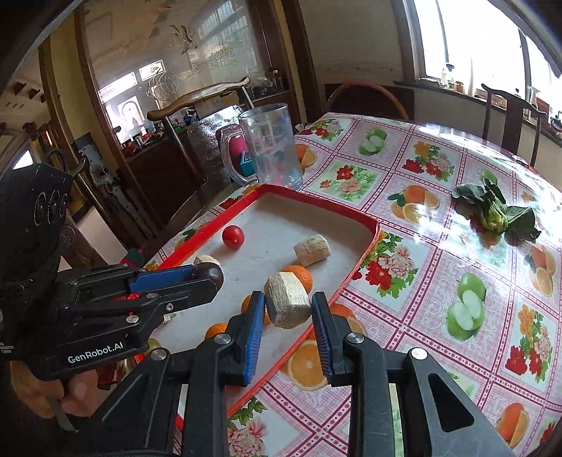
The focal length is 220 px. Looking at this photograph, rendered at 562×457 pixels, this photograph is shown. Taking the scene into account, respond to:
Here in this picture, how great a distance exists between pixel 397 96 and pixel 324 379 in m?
1.71

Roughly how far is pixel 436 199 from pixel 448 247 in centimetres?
9.7

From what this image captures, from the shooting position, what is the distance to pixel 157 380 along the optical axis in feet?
0.17

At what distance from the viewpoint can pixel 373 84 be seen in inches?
47.55

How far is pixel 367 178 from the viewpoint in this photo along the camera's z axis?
34.6cm

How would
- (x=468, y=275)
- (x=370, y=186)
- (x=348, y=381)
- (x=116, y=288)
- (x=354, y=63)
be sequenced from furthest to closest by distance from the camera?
(x=354, y=63)
(x=370, y=186)
(x=468, y=275)
(x=116, y=288)
(x=348, y=381)

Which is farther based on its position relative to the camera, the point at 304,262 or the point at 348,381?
the point at 304,262

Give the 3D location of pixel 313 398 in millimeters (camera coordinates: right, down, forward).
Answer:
(23, 133, 149)

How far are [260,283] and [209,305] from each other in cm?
6.6

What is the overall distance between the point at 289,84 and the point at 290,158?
4.561ft

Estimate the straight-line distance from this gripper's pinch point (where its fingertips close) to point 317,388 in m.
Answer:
0.10

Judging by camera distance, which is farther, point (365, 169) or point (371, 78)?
point (371, 78)

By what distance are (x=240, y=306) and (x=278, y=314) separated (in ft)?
0.43

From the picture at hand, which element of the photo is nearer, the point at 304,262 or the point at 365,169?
the point at 304,262

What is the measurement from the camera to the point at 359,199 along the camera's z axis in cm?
31.8

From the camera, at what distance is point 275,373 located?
0.562 feet

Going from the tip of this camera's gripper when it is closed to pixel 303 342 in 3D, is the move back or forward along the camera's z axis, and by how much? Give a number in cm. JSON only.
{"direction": "forward", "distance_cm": 6.0}

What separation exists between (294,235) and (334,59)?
69.61 inches

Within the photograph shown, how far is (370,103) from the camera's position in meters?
1.33

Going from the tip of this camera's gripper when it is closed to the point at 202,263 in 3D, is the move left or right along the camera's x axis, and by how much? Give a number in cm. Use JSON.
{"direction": "left", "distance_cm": 6.6}

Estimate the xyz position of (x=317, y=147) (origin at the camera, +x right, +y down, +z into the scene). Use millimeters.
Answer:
(65, -195, 412)

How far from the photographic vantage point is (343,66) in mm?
1249

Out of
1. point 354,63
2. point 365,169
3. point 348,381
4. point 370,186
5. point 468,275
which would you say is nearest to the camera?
point 348,381

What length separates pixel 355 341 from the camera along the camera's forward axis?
2.97 inches

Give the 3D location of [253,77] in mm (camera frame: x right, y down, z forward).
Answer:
(-214, -1083, 1112)

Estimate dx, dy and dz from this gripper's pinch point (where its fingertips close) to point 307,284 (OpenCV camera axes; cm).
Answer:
(1.9, 0.5, 7.7)

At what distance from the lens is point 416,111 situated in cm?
110.8
